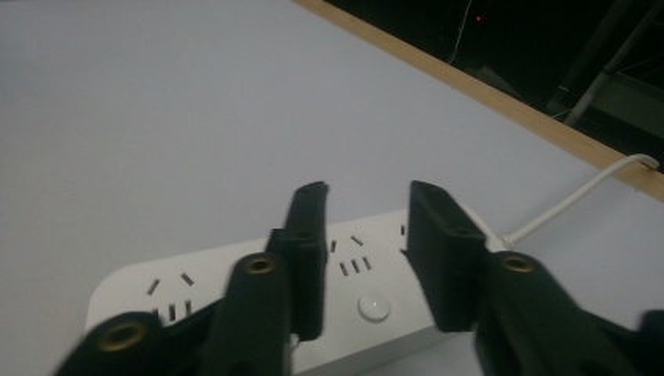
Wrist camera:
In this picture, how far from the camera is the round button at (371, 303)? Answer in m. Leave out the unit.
0.152
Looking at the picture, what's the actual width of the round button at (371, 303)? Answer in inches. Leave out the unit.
0.6
